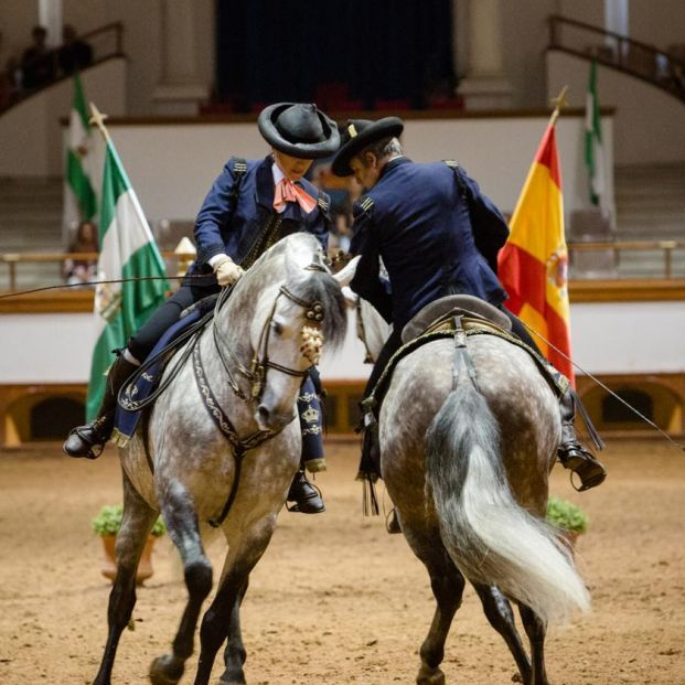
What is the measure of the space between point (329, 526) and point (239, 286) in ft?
35.9

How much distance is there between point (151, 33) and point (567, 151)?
429 inches

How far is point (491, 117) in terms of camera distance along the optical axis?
3788 cm

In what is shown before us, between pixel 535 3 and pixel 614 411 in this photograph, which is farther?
pixel 535 3

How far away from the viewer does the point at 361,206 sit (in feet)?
34.0

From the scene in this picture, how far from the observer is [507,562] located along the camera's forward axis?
864 cm

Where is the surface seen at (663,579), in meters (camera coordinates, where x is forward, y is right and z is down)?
(15.89, 2.01, 1.49)

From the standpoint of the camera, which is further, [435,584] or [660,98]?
[660,98]

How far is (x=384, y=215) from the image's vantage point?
10307 millimetres

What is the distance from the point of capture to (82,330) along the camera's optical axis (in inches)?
1125

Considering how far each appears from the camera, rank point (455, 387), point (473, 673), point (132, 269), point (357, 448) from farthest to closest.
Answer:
point (357, 448), point (132, 269), point (473, 673), point (455, 387)

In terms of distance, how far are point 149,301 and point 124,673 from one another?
6576mm

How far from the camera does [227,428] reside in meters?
9.49

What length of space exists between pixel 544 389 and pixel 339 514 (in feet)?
39.4

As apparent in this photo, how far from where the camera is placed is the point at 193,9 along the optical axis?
46.5 meters

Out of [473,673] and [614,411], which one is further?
[614,411]

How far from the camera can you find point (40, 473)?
86.0ft

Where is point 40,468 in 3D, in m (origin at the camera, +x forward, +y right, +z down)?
(26.97, -3.22, 1.34)

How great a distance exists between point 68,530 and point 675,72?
83.7 feet

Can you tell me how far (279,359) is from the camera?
8846mm

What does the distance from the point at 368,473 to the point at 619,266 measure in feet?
71.1

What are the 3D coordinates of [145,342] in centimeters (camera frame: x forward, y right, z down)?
(1077, -84, 0)

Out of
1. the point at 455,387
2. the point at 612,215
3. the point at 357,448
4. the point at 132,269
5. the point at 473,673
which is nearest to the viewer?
the point at 455,387
